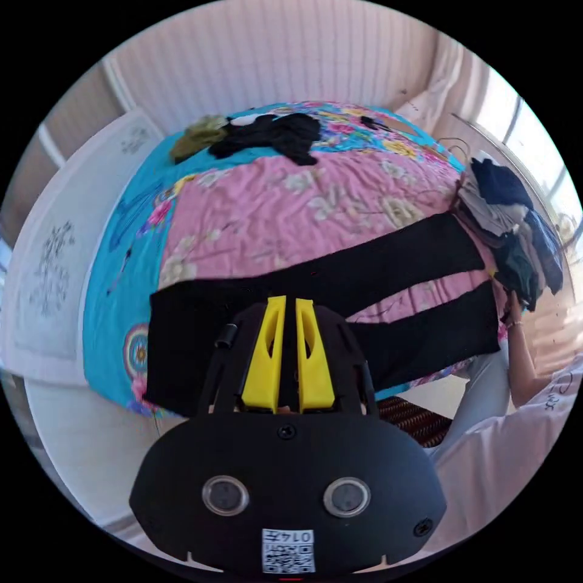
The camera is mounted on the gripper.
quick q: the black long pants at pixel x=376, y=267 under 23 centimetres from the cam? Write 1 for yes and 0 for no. 0
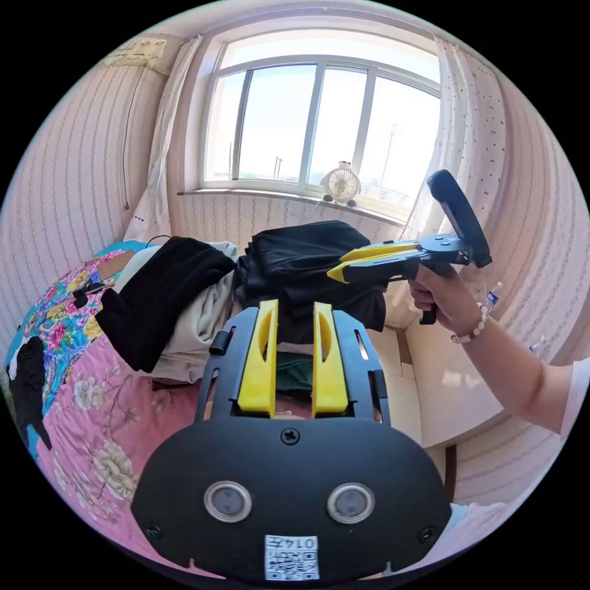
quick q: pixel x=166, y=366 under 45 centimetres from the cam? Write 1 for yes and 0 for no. 1
